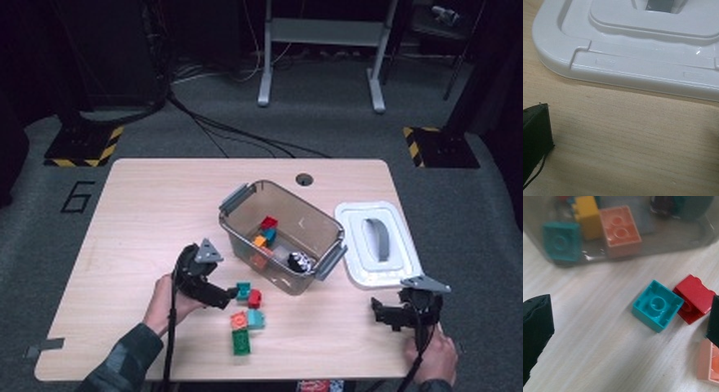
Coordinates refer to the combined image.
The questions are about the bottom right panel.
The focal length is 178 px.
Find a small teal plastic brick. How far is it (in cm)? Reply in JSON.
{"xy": [656, 306], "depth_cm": 15.6}
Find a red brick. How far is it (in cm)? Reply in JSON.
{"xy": [693, 297], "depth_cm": 14.2}
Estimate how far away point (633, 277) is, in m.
0.184
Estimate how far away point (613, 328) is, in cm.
16.2
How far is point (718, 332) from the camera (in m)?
0.086
